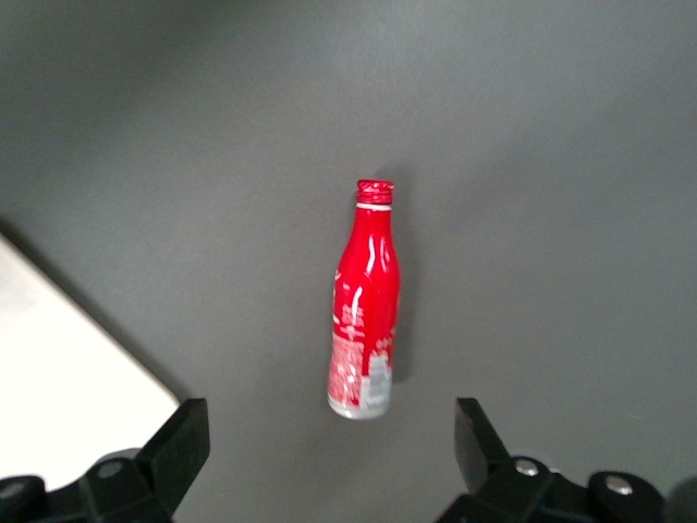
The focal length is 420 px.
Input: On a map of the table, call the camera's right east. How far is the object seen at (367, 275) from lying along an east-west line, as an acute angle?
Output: 86 deg
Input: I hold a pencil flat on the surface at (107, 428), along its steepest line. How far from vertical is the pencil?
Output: 89 deg
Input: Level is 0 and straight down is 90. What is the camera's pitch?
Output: 79 deg
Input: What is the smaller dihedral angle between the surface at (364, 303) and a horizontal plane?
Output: 4 deg
